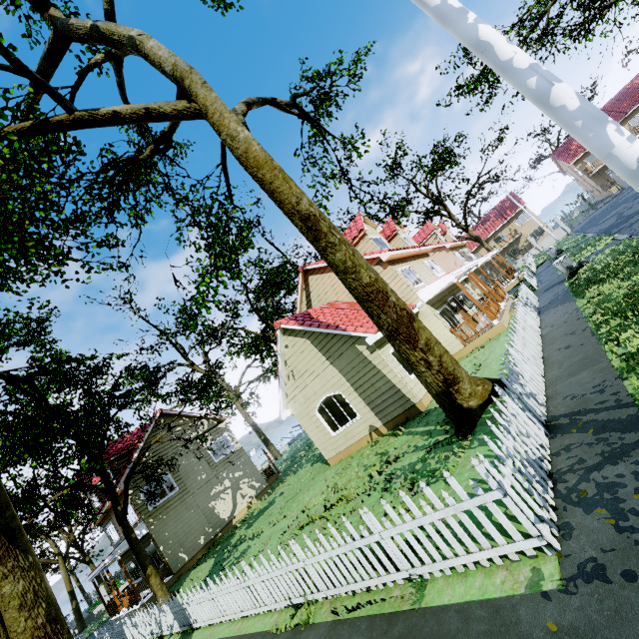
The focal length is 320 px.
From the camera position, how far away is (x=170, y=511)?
66.0 ft

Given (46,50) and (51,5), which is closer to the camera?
(51,5)

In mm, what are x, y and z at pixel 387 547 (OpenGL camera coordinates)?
(976, -3255, -4559)

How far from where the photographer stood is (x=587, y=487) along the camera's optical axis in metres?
3.72

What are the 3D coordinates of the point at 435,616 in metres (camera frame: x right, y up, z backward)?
(1.35, -3.45, -3.71)

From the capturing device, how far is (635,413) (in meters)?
4.19

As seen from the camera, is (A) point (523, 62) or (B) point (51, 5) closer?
(A) point (523, 62)

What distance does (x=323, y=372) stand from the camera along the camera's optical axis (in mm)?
14062

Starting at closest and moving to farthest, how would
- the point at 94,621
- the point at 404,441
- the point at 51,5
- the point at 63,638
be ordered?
the point at 63,638 → the point at 404,441 → the point at 51,5 → the point at 94,621

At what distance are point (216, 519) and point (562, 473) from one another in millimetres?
22897

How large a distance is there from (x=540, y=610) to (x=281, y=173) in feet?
31.2

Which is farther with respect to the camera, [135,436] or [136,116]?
[135,436]

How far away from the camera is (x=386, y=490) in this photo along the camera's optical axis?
7711mm

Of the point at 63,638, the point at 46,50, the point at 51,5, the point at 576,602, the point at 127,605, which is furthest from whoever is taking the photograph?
the point at 127,605

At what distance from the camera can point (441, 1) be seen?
309cm

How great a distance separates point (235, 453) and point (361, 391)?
16208 millimetres

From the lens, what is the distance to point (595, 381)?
5531 millimetres

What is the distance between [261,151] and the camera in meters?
9.05

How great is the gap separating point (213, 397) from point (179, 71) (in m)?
31.4

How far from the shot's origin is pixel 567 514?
3.62m

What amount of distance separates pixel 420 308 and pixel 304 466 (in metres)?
13.9

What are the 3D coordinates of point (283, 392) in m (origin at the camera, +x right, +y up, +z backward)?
(-1.76, -3.55, -15.44)

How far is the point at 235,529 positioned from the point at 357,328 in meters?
15.7
